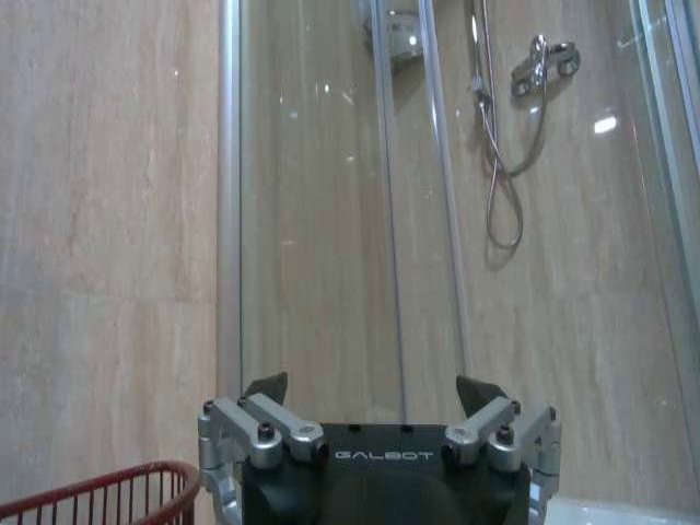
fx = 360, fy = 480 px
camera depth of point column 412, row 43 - 65.3 cm
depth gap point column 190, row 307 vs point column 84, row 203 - 11.7 cm
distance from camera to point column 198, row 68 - 80.5 cm
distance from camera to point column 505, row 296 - 126.6 cm
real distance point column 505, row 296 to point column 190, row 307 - 102.6 cm
